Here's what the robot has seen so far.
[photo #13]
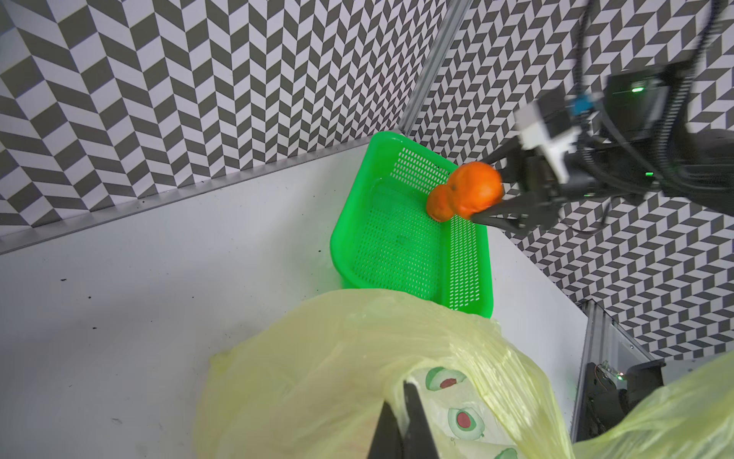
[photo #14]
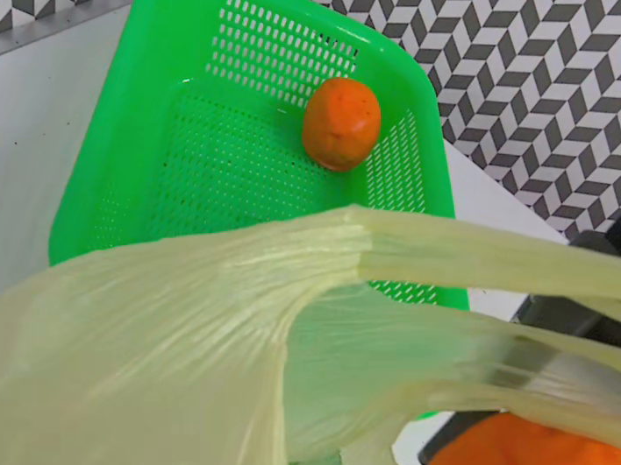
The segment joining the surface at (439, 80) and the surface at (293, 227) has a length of 24.2 inches.
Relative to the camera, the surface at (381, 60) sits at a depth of 21.3 inches.
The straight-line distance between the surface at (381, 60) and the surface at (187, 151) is 7.4 inches.
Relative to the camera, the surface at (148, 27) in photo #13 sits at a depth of 10.2 inches.
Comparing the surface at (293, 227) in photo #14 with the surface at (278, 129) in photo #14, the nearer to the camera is the surface at (293, 227) in photo #14.
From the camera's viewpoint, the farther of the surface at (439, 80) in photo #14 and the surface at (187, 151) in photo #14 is the surface at (439, 80) in photo #14.
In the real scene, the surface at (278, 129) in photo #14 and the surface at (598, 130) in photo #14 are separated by 13.8 inches, point to point.
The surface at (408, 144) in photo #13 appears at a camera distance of 21.0 inches.
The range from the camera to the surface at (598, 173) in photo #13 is 11.1 inches.
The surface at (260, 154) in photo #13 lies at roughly 18.3 inches from the camera.
